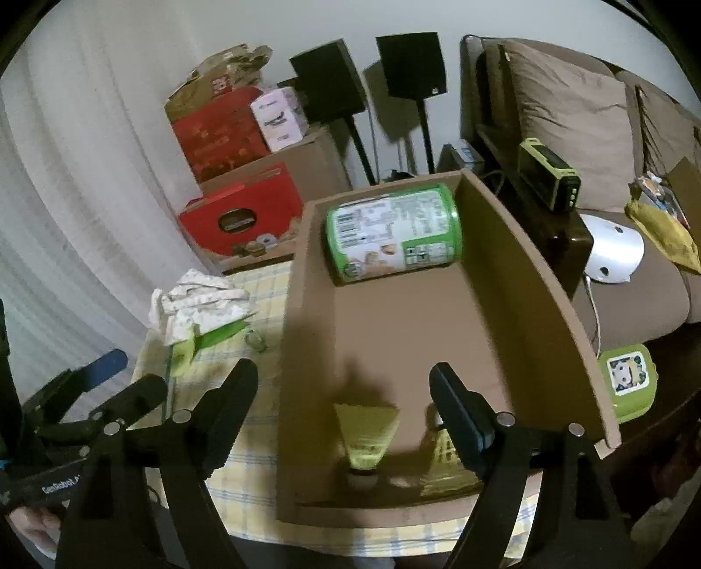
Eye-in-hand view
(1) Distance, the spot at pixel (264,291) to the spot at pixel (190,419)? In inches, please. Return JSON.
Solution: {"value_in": 13.7}
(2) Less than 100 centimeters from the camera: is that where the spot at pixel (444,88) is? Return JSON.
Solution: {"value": true}
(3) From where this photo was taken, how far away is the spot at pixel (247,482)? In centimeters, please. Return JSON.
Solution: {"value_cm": 21.8}
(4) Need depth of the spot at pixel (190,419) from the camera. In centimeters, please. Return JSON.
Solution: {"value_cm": 6.7}
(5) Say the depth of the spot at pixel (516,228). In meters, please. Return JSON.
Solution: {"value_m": 0.224}
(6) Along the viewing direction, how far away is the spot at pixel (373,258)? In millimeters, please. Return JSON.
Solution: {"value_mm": 294}
